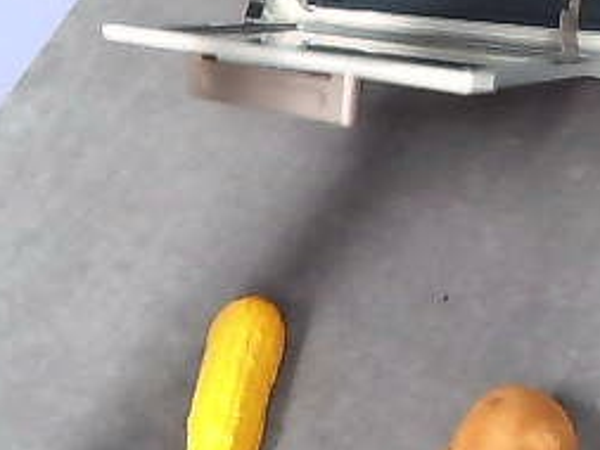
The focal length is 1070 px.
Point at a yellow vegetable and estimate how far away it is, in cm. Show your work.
Pixel: (245, 335)
Edge pixels: (195, 393), (267, 411)
Apparent size = √((267 − 195)² + (411 − 393)²) = 74 px
Actual size ≈ 4.4 cm
Distance = focal length × actual size ÷ apparent size = 1070 × 4.4 ÷ 74 = 63.6 cm
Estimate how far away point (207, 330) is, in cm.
71.2
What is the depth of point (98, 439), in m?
0.71
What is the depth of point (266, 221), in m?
0.73
